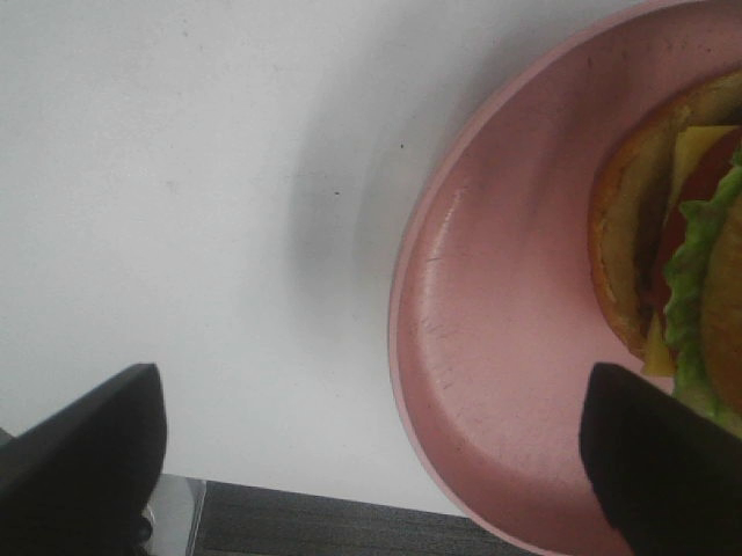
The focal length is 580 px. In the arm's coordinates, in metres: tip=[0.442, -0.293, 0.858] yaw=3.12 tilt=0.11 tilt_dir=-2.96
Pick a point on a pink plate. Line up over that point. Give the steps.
Pink plate: pixel (499, 330)
Going straight down, the gripper lands at: (336, 253)
Error right in the image ~ 0.062 m
Error up in the image ~ -0.031 m
Image right, in the arm's axes = (cos(yaw), sin(yaw)) = (cos(3.12), sin(3.12)) = (-1.000, 0.022)
Image up, in the arm's axes = (-sin(yaw), cos(yaw)) = (-0.022, -1.000)
Move = error right * image right + error up * image up = 0.062 * (-1.000, 0.022) + (-0.031) * (-0.022, -1.000) = (-0.061, 0.032) m
Goal = tip + move = (0.442, -0.293) + (-0.061, 0.032) = (0.381, -0.261) m
Length of the move = sqrt((-0.061)**2 + 0.032**2) = 0.069 m
Already lined up (within 0.02 m)? 0.069 >= 0.02, so no
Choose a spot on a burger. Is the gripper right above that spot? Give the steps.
Burger: pixel (666, 202)
Going straight down, the gripper lands at: (336, 253)
Error right in the image ~ 0.100 m
Error up in the image ~ 0.026 m
Image right, in the arm's axes = (cos(yaw), sin(yaw)) = (cos(3.12), sin(3.12)) = (-1.000, 0.022)
Image up, in the arm's axes = (-sin(yaw), cos(yaw)) = (-0.022, -1.000)
Move = error right * image right + error up * image up = 0.100 * (-1.000, 0.022) + 0.026 * (-0.022, -1.000) = (-0.101, -0.024) m
Goal = tip + move = (0.442, -0.293) + (-0.101, -0.024) = (0.341, -0.317) m
Length of the move = sqrt((-0.101)**2 + (-0.024)**2) = 0.104 m
Lined up (within 0.02 m)? 0.104 >= 0.02, so no
